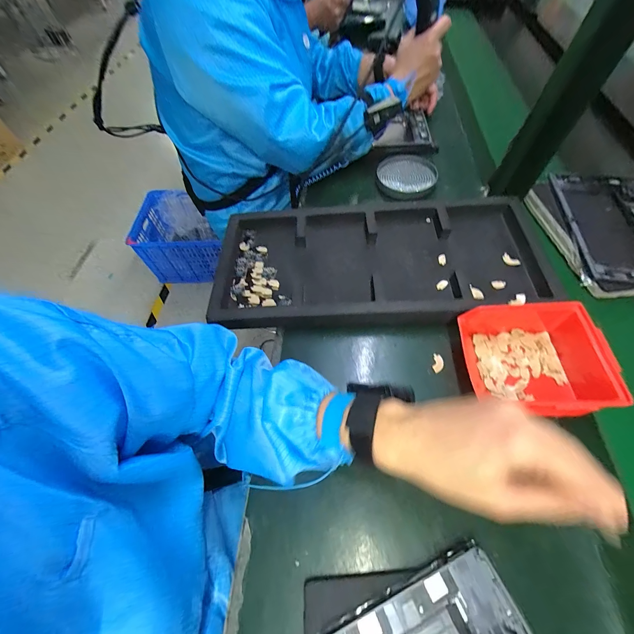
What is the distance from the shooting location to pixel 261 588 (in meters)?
0.28

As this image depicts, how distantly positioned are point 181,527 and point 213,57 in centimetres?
65.7

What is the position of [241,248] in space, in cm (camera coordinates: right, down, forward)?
(-12.9, -11.8, 49.6)

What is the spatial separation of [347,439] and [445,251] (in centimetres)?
34.6

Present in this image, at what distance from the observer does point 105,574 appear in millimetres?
200

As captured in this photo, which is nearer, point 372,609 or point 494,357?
point 372,609

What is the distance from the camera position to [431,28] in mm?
514

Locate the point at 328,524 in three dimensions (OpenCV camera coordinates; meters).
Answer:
(0.012, 0.218, 0.305)

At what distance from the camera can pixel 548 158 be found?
42.0 centimetres

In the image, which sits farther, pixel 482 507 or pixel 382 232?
pixel 382 232

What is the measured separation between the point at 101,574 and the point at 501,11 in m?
1.68

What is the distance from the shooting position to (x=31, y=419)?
16.7 centimetres

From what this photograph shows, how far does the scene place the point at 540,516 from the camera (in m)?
0.20

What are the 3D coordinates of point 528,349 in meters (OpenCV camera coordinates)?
(0.277, 0.042, 0.379)

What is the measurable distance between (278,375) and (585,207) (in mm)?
587

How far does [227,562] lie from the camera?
0.36 meters

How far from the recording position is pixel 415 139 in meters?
0.61

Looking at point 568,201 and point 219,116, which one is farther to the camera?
point 219,116

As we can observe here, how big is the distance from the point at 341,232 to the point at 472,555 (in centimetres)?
43.5

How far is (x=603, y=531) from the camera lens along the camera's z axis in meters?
0.19

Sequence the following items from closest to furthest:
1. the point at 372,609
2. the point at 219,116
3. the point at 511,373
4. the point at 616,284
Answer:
the point at 372,609 < the point at 511,373 < the point at 616,284 < the point at 219,116

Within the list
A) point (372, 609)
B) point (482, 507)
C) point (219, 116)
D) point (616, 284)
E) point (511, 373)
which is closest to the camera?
point (482, 507)

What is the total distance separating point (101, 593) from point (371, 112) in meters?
0.69
